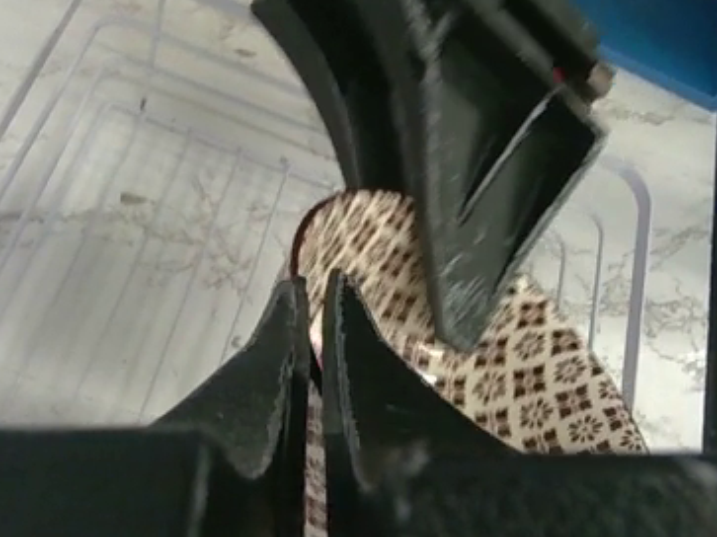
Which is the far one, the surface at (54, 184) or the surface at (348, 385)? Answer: the surface at (54, 184)
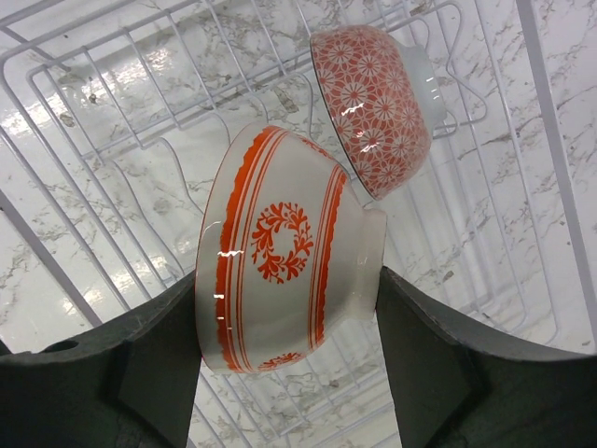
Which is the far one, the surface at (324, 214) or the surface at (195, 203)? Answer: the surface at (195, 203)
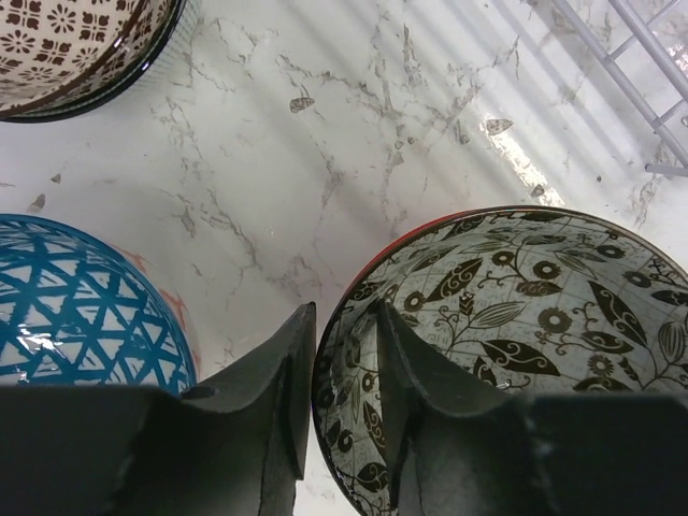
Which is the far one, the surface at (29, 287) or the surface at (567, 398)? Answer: the surface at (29, 287)
